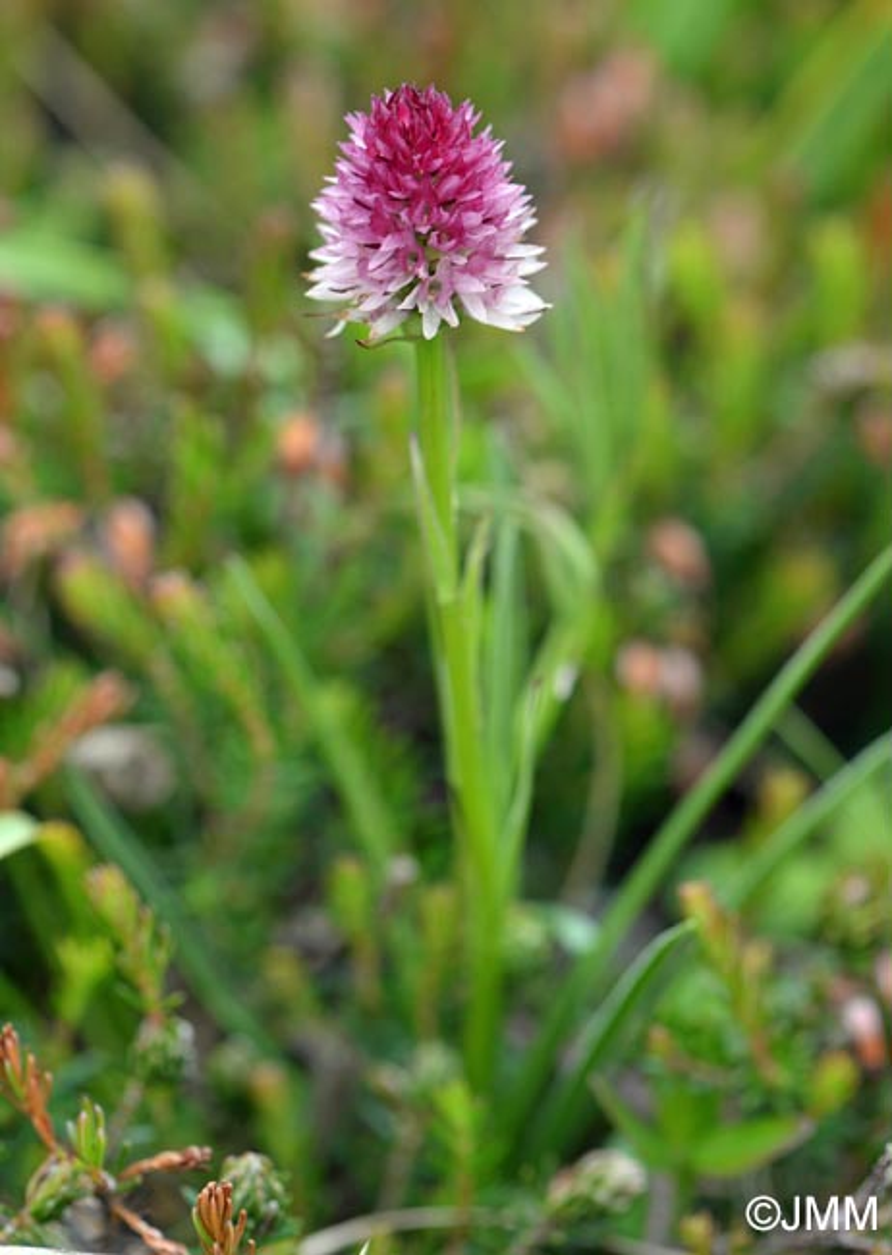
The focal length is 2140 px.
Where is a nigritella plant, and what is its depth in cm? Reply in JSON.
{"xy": [433, 278], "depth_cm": 21.7}
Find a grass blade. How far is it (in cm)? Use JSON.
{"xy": [165, 910], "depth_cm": 27.4}
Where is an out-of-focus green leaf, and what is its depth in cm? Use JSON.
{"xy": [748, 1145], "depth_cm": 25.5}
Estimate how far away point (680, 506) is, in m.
0.369
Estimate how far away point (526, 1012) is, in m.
0.315
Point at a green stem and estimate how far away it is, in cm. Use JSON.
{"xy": [462, 713], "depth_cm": 24.4}
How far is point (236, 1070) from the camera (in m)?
0.273
